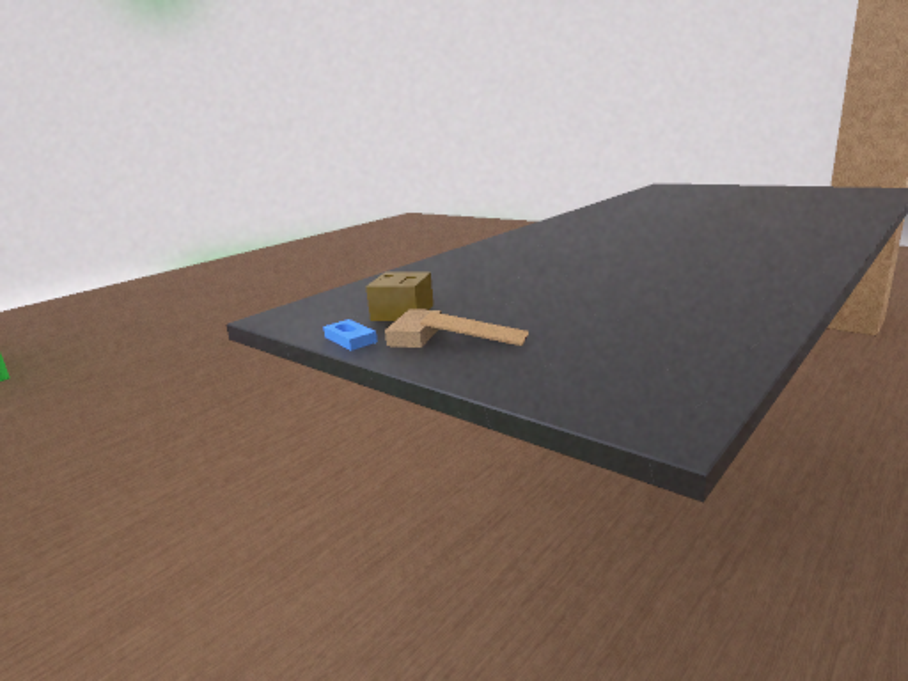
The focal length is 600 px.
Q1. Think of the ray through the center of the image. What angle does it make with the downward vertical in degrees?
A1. 69 deg.

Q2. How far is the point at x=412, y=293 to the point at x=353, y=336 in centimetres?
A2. 12 cm.

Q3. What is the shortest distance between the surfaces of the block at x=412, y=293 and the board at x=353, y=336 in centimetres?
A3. 4 cm.

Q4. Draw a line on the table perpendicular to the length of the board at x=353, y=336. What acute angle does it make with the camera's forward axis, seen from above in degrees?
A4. 52 deg.

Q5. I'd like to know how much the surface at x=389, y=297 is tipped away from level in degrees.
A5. 90 deg.

